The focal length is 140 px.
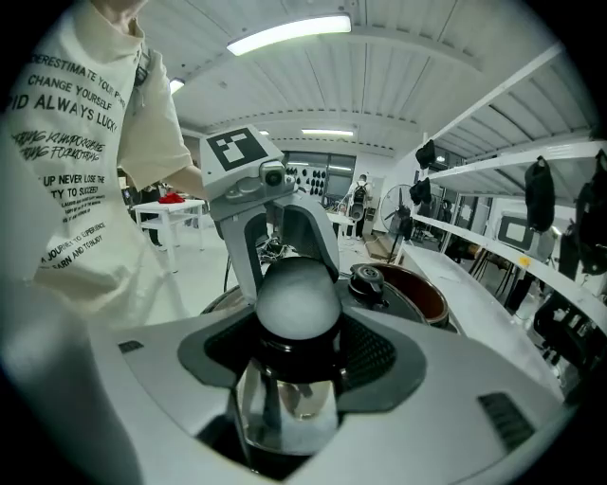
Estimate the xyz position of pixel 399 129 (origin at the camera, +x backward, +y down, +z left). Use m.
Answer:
(-2.193, -2.291, -2.055)

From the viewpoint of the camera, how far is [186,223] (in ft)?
9.962

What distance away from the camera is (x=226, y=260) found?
194.9 centimetres

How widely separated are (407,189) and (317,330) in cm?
263.3

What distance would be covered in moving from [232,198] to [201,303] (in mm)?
1519

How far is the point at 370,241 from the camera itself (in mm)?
3566

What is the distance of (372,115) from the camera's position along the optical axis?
87.41 inches

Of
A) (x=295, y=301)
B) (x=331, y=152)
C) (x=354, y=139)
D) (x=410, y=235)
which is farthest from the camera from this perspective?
(x=331, y=152)

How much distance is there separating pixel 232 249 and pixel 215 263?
2.075 metres

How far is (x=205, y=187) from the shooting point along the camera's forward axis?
4.64 inches

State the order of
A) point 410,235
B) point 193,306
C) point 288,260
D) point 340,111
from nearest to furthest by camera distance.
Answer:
point 288,260, point 193,306, point 410,235, point 340,111

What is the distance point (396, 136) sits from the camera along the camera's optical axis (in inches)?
109.98

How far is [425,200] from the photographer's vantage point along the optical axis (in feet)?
3.711

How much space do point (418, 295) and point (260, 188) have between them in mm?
445

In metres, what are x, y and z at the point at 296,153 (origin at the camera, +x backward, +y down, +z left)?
(-4.815, -3.135, 0.170)

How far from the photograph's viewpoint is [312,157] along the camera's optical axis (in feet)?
15.281

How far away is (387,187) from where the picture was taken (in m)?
3.896

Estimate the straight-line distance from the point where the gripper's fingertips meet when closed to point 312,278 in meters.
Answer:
0.028

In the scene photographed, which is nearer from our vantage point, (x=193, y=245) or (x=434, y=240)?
(x=193, y=245)

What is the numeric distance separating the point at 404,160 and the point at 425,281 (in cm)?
483.3

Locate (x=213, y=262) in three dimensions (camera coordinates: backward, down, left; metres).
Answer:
(-1.838, 0.338, 1.234)

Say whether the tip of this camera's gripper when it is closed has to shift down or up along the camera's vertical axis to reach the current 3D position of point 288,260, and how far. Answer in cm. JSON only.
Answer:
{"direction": "up", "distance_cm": 3.2}

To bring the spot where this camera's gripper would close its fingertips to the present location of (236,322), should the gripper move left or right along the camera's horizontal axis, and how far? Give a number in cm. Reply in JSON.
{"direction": "left", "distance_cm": 3.4}

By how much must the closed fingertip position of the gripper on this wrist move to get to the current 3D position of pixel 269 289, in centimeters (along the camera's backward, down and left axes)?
(-0.1, -1.4, 1.7)

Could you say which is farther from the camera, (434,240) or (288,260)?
(434,240)

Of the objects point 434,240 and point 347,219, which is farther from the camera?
point 434,240

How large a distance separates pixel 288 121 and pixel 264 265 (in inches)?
134.43
